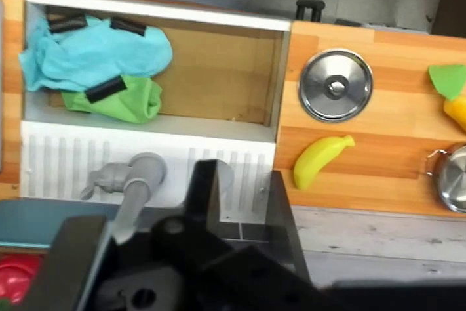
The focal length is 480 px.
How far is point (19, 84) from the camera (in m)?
0.600
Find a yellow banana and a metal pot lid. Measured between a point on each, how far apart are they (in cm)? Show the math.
Yellow banana: at (323, 151), depth ≈ 62.8 cm
Metal pot lid: at (335, 82), depth ≈ 62.0 cm
Gap in the image plane ≈ 9.1 cm
Depth gap = 62.8 − 62.0 = 0.8 cm
Straight-line distance = √(gap in the image plane² + depth gap²) = √(9.1² + 0.8²) = 9.1 cm
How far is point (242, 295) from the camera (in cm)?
8.2
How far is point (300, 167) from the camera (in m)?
0.634
